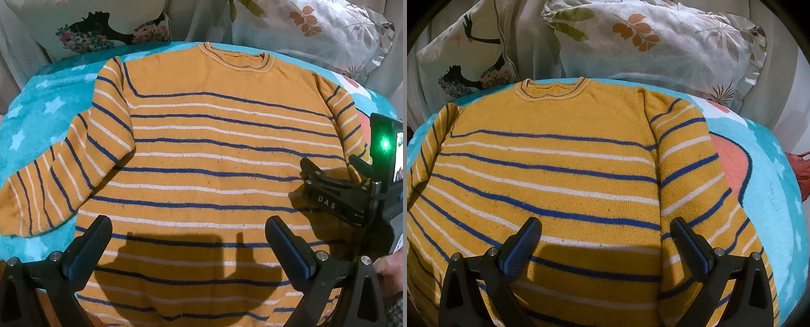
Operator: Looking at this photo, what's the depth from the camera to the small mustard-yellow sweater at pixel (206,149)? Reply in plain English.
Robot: Looking through the camera, the small mustard-yellow sweater at pixel (206,149) is about 8.7 inches away.
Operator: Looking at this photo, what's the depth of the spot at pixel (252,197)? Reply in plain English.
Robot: Looking through the camera, the spot at pixel (252,197) is about 7.8 inches away.
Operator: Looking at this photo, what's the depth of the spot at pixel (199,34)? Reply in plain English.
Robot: Looking through the camera, the spot at pixel (199,34) is about 14.5 inches away.
